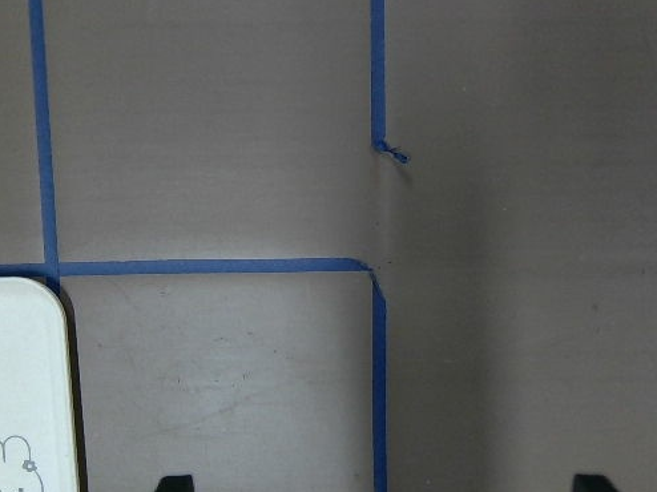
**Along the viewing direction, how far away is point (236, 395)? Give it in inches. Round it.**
~18 in.

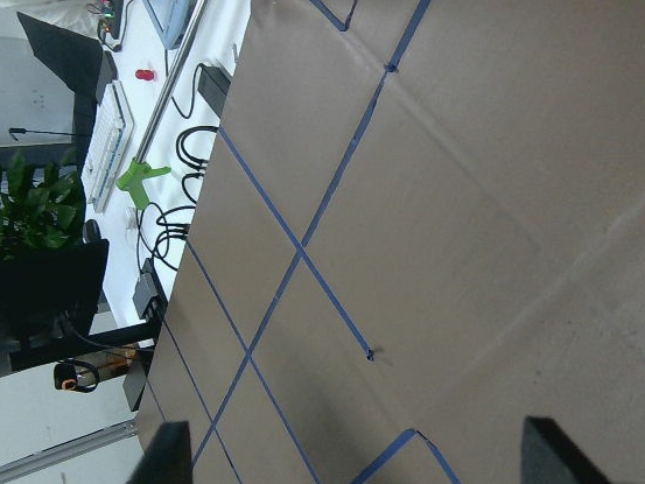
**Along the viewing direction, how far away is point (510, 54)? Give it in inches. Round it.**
~16 in.

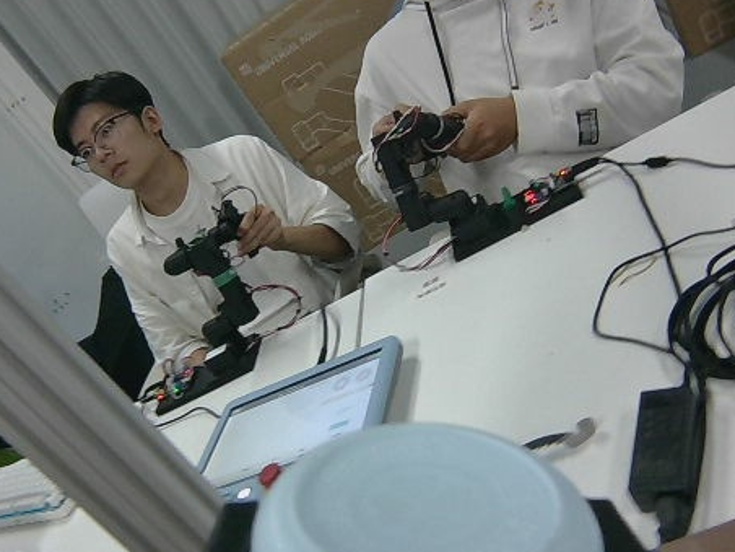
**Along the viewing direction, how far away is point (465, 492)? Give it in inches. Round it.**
~5 in.

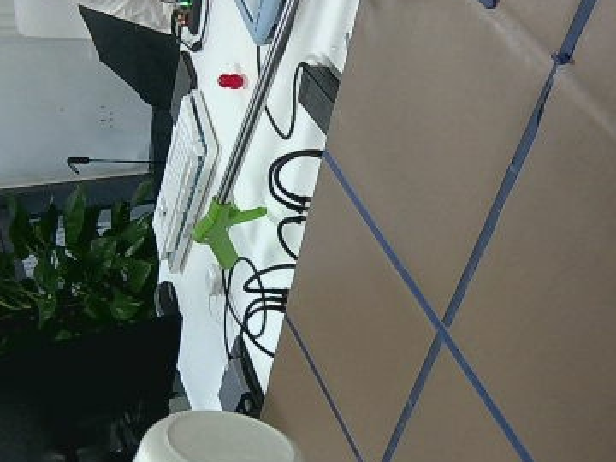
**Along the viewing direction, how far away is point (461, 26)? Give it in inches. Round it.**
~22 in.

